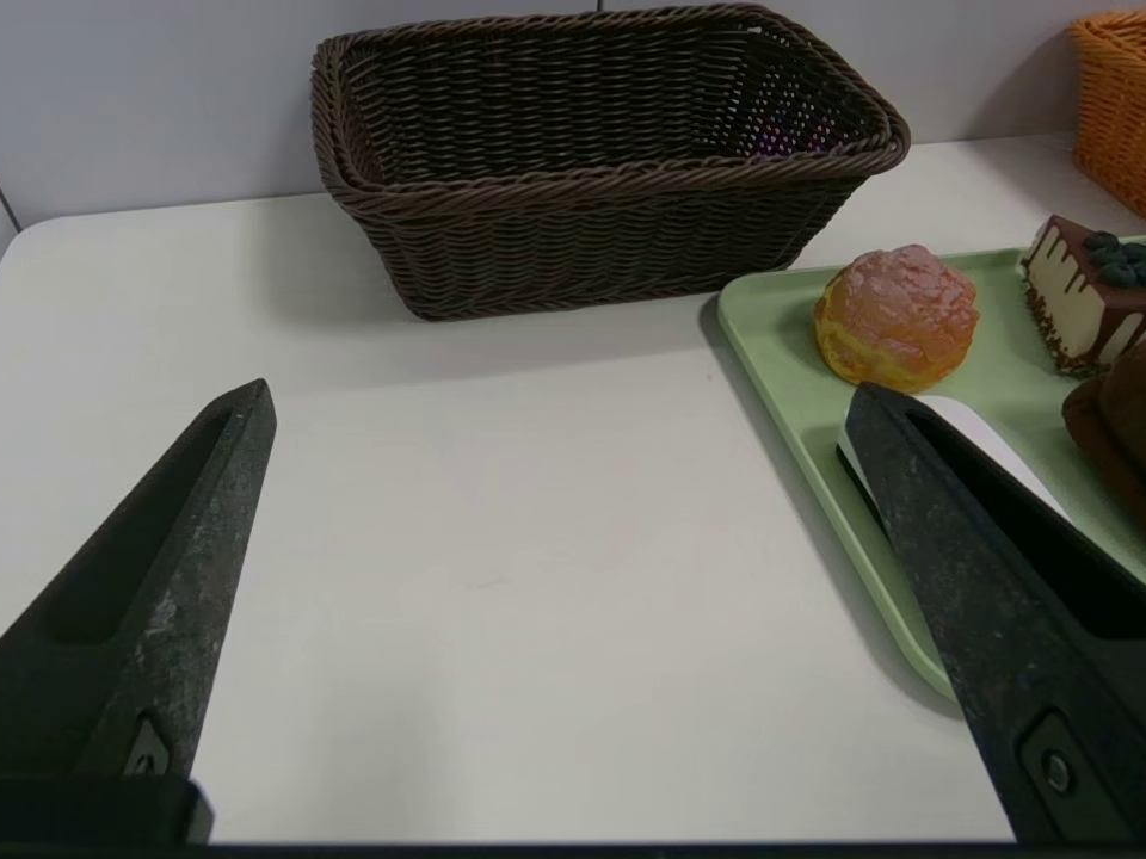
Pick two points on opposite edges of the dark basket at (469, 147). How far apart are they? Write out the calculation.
True size ≈ 28.7 cm
Opposite edges: (323, 181), (907, 128)
Size in pixels = √((907 − 323)² + (181 − 128)²) = 586 px
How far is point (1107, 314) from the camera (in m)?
0.366
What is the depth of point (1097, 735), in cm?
6.9
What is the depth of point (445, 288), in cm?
40.8
